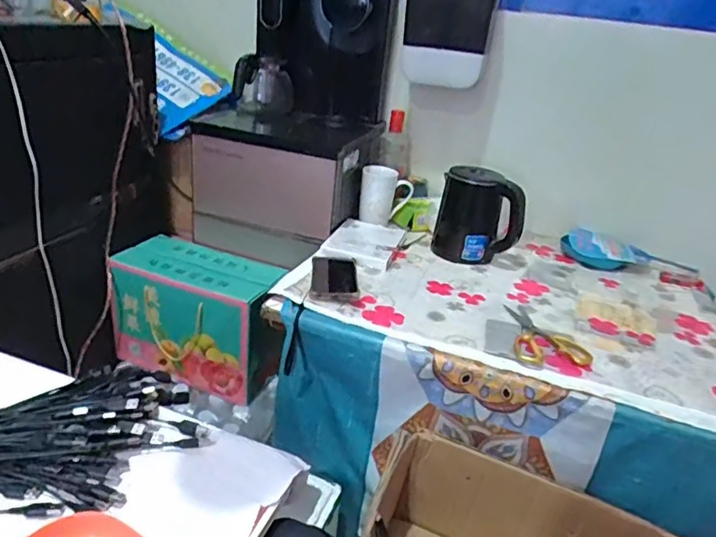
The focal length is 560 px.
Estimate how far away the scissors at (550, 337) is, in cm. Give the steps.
Edges: (504, 307), (592, 364)
Actual size parallel to the image plane ≈ 16.3 cm
Size in pixels = √((592 - 504)² + (364 - 307)²) = 105 px
Distance = focal length × actual size / size in pixels = 560 × 16.3 / 105 = 86.9 cm
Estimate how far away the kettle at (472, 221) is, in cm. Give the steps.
Edges: (478, 166), (478, 264)
Actual size parallel to the image plane ≈ 19.5 cm
Size in pixels = 264 - 166 = 98 px
Distance = focal length × actual size / size in pixels = 560 × 19.5 / 98 = 111.4 cm
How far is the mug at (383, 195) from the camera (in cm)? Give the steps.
Edges: (384, 166), (384, 225)
Actual size parallel to the image plane ≈ 12.9 cm
Size in pixels = 225 - 166 = 59 px
Distance = focal length × actual size / size in pixels = 560 × 12.9 / 59 = 122.4 cm
